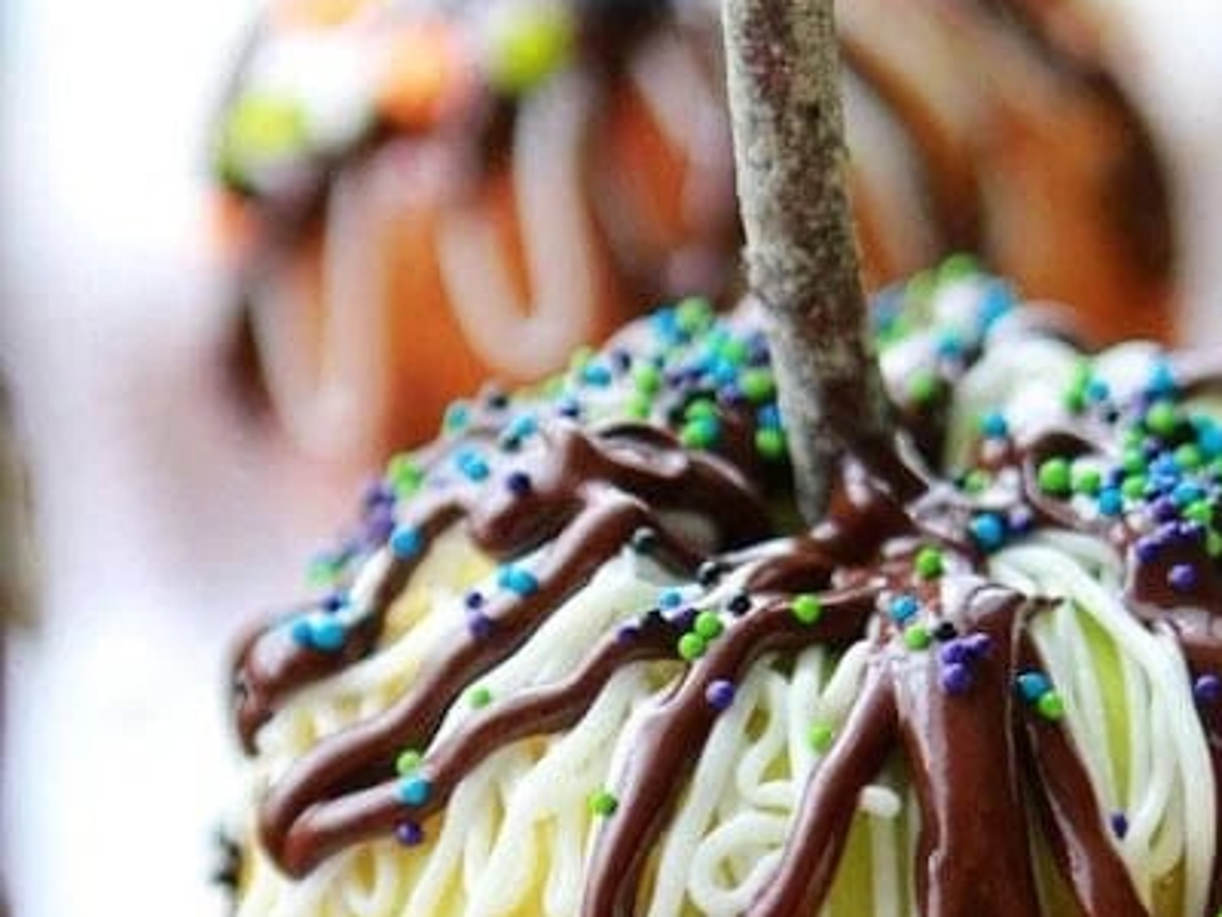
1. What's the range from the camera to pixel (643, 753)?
32.3 centimeters.
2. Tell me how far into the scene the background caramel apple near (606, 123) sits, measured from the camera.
46.8 centimeters.
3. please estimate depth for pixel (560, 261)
46.7 centimeters.
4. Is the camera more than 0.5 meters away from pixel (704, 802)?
No.
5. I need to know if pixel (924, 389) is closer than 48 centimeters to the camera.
Yes.
